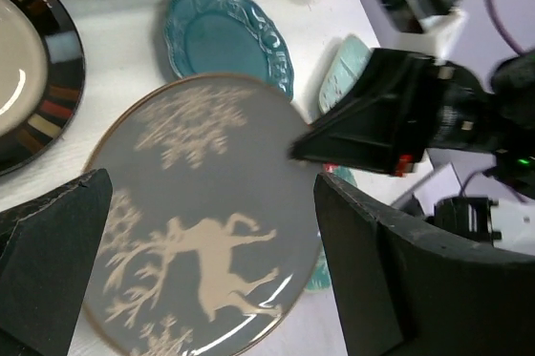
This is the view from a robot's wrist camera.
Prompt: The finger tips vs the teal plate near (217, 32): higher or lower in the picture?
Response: In the picture, the finger tips appear lower than the teal plate near (217, 32).

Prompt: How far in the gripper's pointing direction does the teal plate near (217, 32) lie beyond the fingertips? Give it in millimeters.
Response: The teal plate near (217, 32): 340 millimeters.

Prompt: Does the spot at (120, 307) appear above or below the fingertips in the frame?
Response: In the frame, the spot at (120, 307) is below the fingertips.

